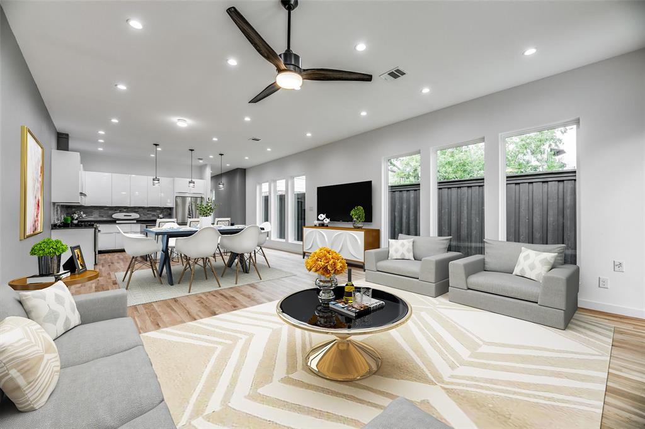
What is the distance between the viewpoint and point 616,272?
3.16 m

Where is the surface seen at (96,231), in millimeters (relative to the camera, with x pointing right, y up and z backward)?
(-4281, -328, -5398)

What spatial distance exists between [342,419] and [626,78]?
14.4 feet

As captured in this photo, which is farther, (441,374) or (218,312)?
(218,312)

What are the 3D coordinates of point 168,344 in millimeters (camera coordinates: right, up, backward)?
(-1287, -1087, -2387)

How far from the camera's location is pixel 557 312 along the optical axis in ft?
8.77

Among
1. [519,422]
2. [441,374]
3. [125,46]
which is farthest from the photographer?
[125,46]

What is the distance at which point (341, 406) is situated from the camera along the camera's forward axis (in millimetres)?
1629

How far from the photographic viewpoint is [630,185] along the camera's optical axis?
3068 millimetres

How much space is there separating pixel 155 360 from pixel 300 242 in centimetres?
594

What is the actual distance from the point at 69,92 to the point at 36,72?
629mm

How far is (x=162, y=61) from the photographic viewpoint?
10.6ft

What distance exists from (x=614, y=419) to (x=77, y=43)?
516cm

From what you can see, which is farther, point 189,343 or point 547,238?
point 547,238

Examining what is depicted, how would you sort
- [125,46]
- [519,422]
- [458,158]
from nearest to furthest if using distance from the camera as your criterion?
[519,422] < [125,46] < [458,158]

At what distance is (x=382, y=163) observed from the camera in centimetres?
569

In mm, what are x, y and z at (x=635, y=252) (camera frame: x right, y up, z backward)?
(3342, -406, -3045)

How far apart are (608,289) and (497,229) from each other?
1280 mm

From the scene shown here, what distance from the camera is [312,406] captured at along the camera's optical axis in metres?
1.63

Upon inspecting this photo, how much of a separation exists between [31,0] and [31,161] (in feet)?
5.84

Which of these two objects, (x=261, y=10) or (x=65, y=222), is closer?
(x=261, y=10)

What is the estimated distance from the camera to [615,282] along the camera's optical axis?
124 inches

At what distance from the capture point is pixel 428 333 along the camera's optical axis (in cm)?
261
